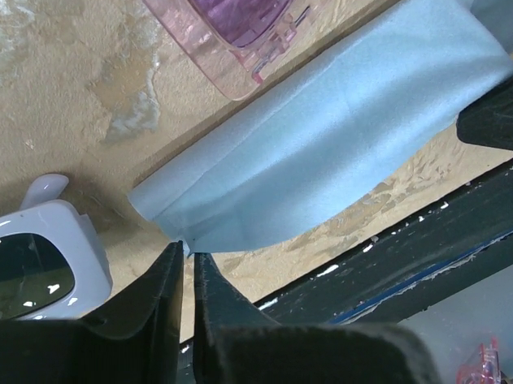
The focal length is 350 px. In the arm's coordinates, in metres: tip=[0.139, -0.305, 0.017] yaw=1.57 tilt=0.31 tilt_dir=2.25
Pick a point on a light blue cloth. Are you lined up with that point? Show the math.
Light blue cloth: pixel (298, 156)
Spot straight below the gripper: (186, 241)
Offset right in the image: about 0.045 m
Offset up in the image: about 0.039 m
Image right, in the arm's axes = (cos(yaw), sin(yaw)) = (cos(1.57), sin(1.57)) = (0.001, 1.000)
Image up, in the arm's axes = (-sin(yaw), cos(yaw)) = (-1.000, 0.001)
Move = offset right * image right + offset up * image up = 0.045 * (0.001, 1.000) + 0.039 * (-1.000, 0.001) = (-0.039, 0.045) m
Target = tip + move = (0.139, -0.305) + (-0.039, 0.045) = (0.100, -0.260) m
Distance to move = sqrt((-0.039)^2 + 0.045^2) = 0.060 m
Lined up (within 0.02 m)? 0.060 >= 0.02, so no
